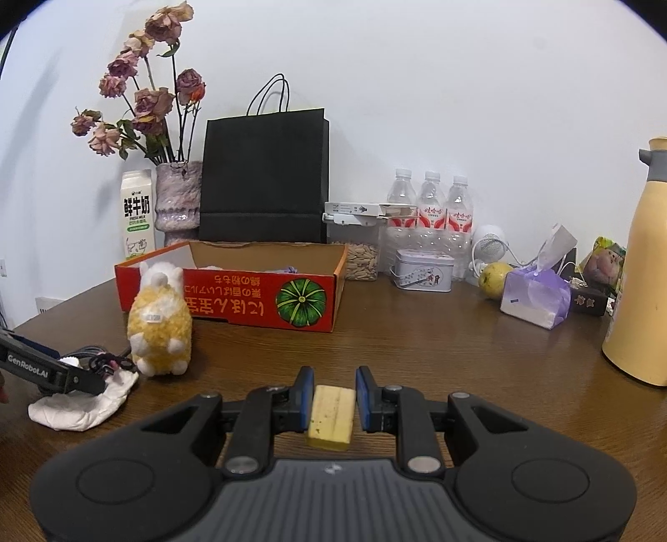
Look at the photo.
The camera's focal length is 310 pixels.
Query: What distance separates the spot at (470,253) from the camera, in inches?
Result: 24.1 inches
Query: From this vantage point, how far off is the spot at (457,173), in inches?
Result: 23.5 inches
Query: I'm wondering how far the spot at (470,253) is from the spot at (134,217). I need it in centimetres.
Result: 72.0 centimetres
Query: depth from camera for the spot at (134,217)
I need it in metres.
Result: 0.535 metres
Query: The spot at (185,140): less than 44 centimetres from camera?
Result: No
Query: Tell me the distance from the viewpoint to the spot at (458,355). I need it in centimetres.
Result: 32.5 centimetres
